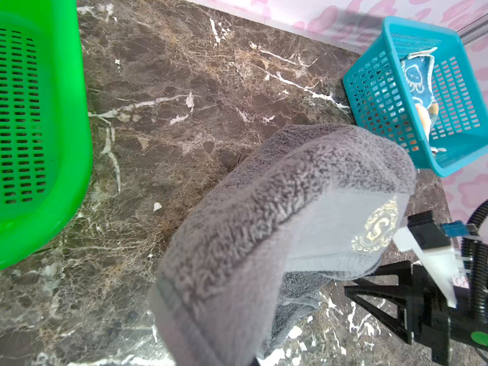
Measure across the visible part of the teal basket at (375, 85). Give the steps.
Real span ≈ 25.7 cm
Edges: (385, 18), (445, 176)
Span in the image = sqrt((445 - 385)^2 + (176 - 18)^2) = 169 px
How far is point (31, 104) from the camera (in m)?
0.204
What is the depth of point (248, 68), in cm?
33.8
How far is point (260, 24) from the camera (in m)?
0.367
